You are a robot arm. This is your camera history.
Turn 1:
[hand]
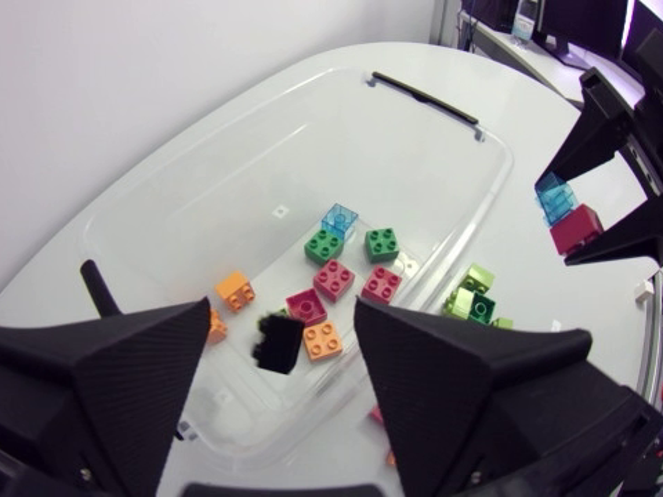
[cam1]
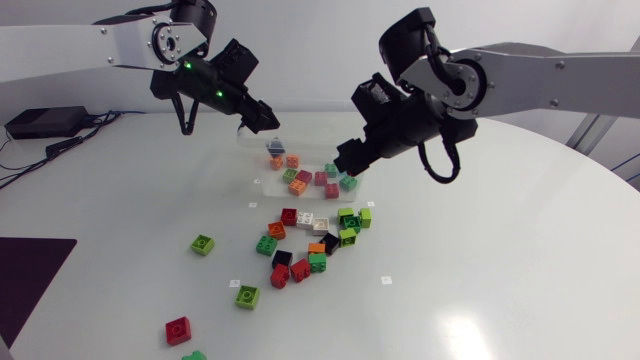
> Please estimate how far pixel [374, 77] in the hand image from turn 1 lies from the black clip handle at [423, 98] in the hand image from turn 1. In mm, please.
50
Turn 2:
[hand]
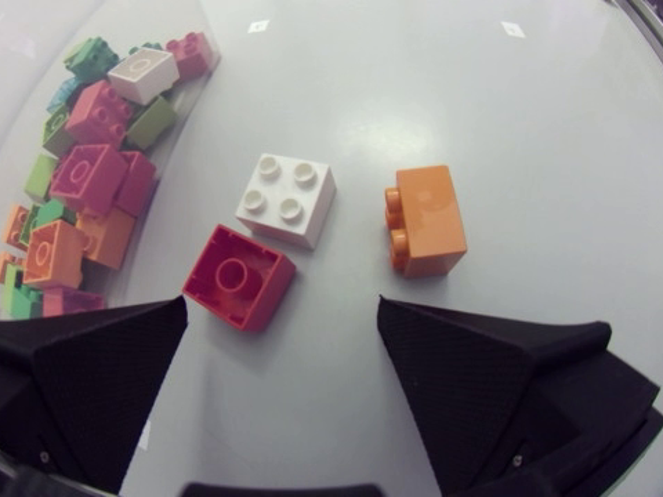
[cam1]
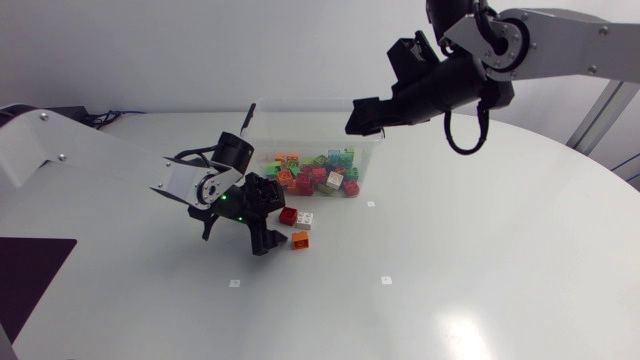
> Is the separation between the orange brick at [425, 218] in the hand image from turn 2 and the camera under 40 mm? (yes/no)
No
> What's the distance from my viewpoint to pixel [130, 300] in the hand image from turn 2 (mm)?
140
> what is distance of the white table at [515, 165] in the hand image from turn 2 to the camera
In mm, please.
130
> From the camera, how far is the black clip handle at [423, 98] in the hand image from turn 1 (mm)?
237
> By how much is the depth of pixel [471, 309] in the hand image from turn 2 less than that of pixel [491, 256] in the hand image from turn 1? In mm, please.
253
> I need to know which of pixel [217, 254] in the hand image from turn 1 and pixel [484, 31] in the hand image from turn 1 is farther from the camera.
pixel [484, 31] in the hand image from turn 1
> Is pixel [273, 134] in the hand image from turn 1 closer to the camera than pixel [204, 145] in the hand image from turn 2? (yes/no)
No
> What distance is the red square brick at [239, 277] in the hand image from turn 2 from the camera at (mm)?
120
